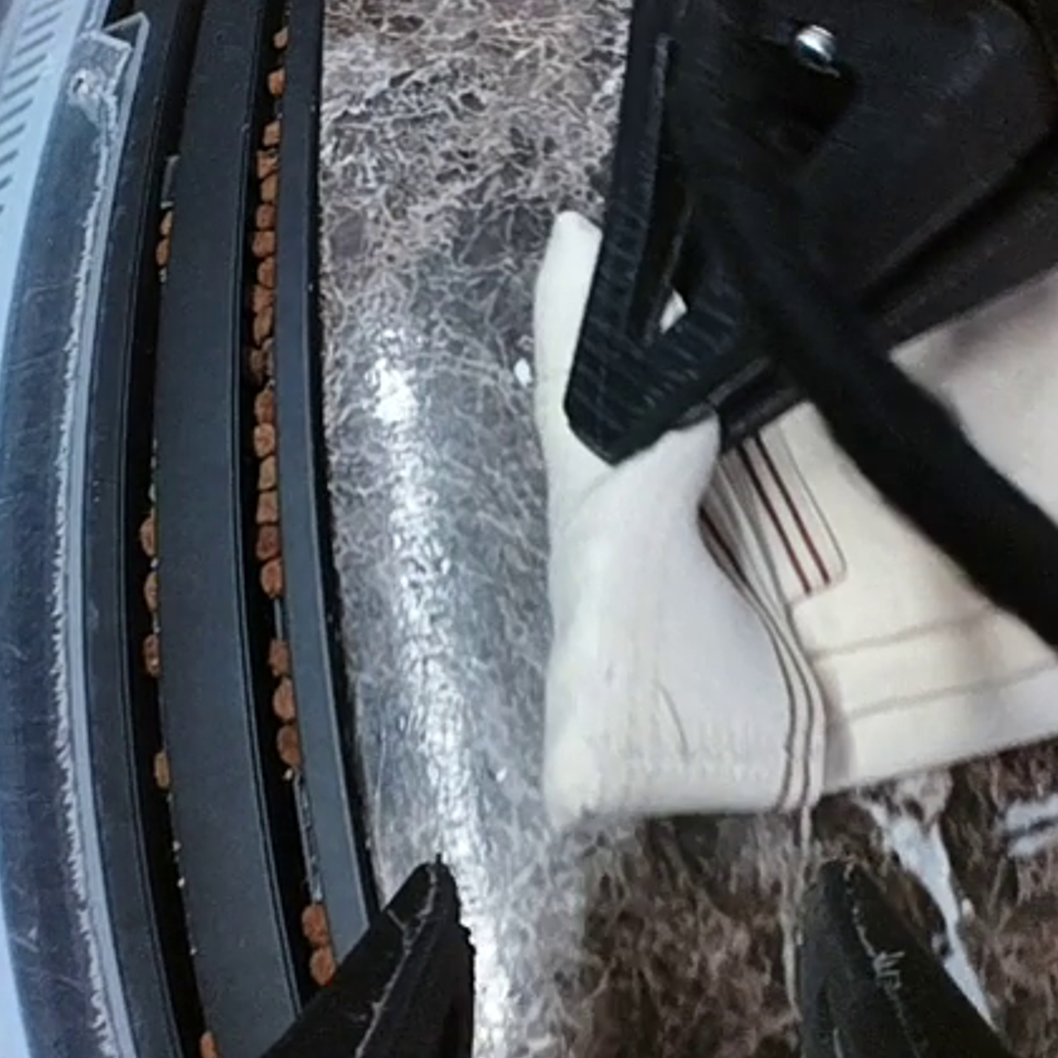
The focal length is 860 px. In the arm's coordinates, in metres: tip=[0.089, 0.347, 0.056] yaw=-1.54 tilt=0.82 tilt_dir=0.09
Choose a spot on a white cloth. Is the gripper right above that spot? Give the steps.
White cloth: at (736, 681)
Where the gripper would land: (652, 908)
Offset right in the picture ≈ 0.013 m
Offset up in the picture ≈ 0.034 m
Picture right, in the arm's axes = (cos(yaw), sin(yaw)) = (cos(-1.54), sin(-1.54)) = (0.031, -1.000)
Picture up, in the arm's axes = (-sin(yaw), cos(yaw)) = (1.000, 0.031)
Move = offset right · picture right + offset up · picture up = 0.013 · (0.031, -1.000) + 0.034 · (1.000, 0.031) = (0.034, -0.012) m
Goal = tip + move = (0.089, 0.347) + (0.034, -0.012) = (0.123, 0.335) m
Distance to move = √(0.034² + (-0.012)²) = 0.036 m
Lined up (within 0.02 m)? 0.036 ≥ 0.02, so no
